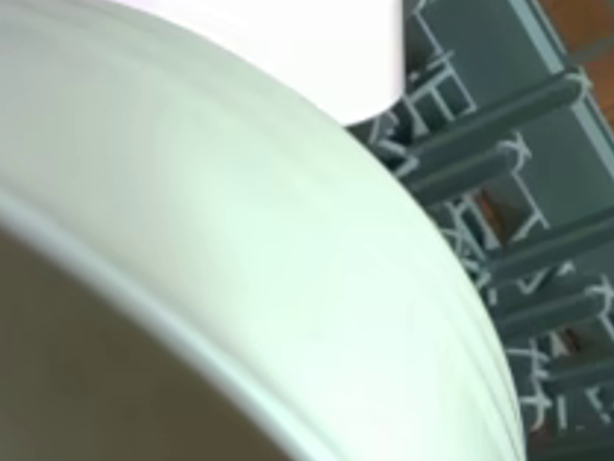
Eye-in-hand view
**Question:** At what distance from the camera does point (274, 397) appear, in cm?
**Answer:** That's 6.6 centimeters.

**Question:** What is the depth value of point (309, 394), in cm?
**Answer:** Its depth is about 6.8 centimeters.

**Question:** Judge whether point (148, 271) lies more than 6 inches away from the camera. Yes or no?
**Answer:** no

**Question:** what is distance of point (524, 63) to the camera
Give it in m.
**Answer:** Close to 0.350 meters.

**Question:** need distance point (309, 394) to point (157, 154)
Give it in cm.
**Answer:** Best guess: 2.3 centimeters.

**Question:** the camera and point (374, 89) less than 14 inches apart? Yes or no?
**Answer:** yes

